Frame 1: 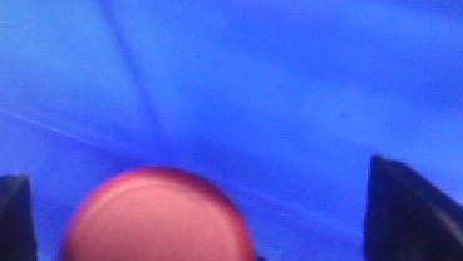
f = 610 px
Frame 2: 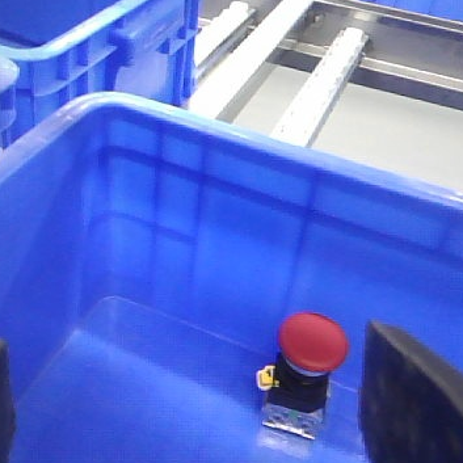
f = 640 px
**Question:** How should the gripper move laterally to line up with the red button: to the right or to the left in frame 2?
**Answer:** right

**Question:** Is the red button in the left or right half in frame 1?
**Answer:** left

